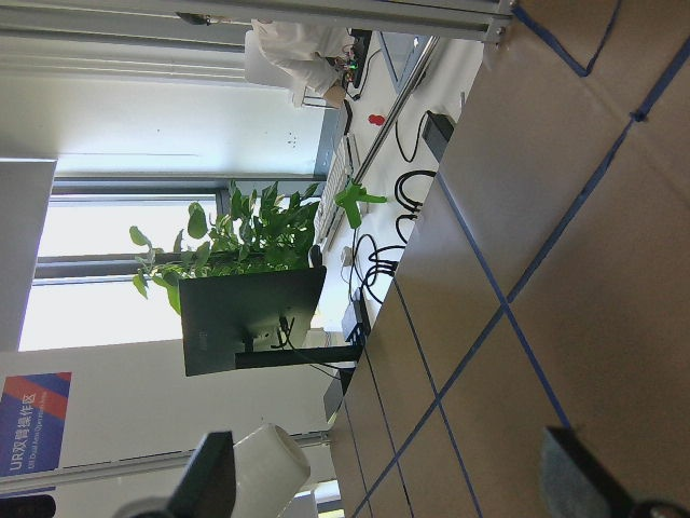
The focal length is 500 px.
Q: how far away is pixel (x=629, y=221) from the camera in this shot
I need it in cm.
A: 41.3 cm
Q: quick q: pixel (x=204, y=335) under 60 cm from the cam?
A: No
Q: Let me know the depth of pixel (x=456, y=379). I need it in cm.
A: 70.4 cm
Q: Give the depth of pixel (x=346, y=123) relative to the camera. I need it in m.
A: 1.353 m
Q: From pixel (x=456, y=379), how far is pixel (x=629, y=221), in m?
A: 0.362 m
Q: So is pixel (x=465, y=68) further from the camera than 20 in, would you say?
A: Yes
